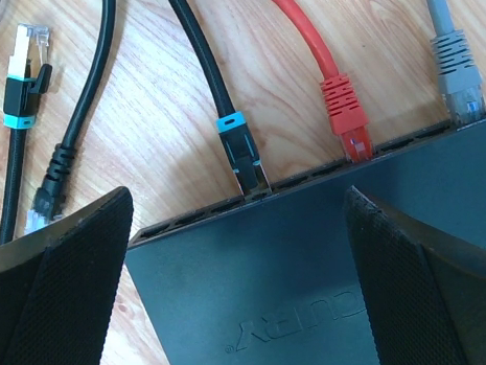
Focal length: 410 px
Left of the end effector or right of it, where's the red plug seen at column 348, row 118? right
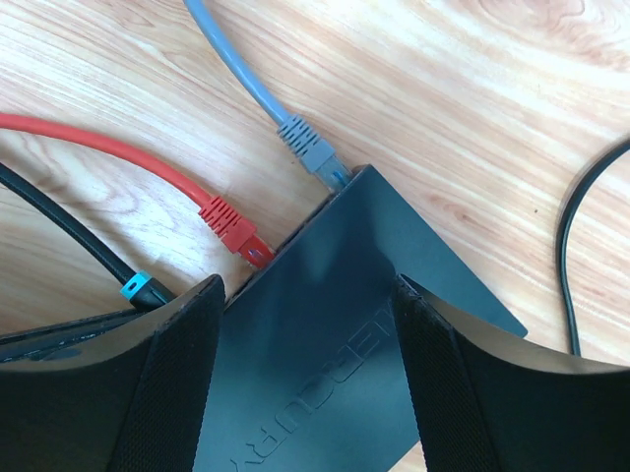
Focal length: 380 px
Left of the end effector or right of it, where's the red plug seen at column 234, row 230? left
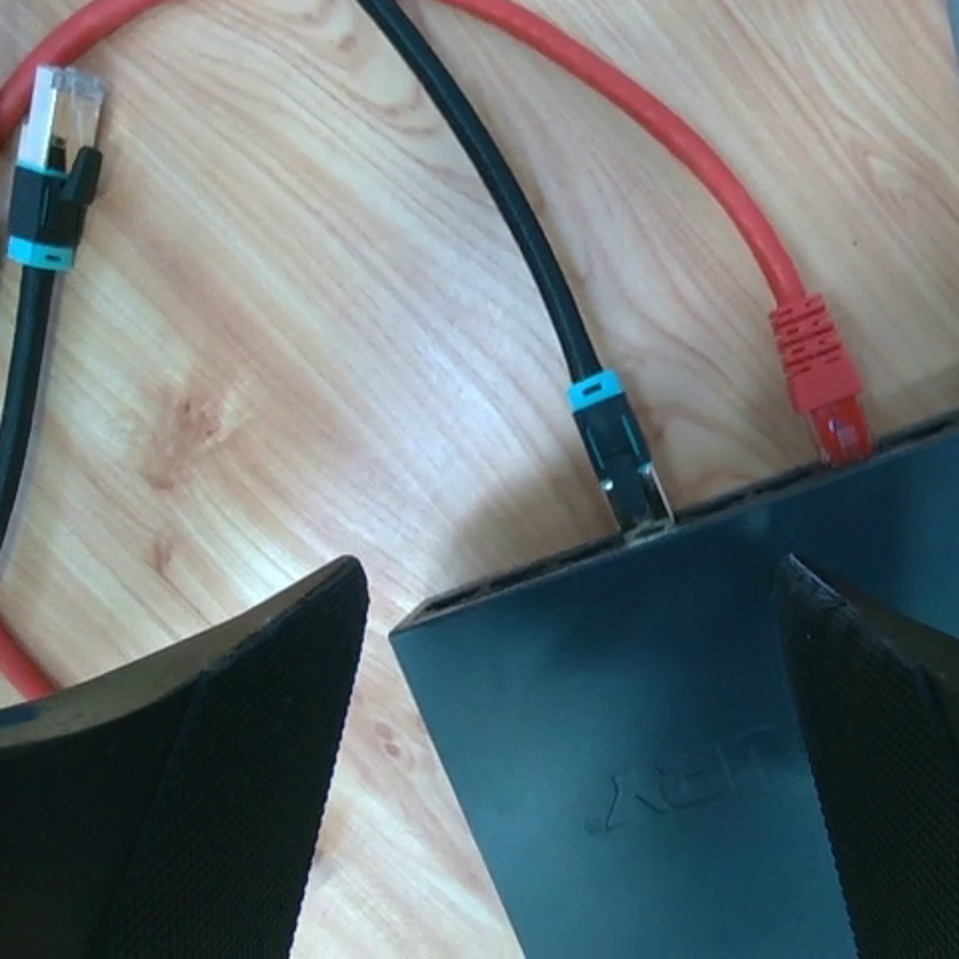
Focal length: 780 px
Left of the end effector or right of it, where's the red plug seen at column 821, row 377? right
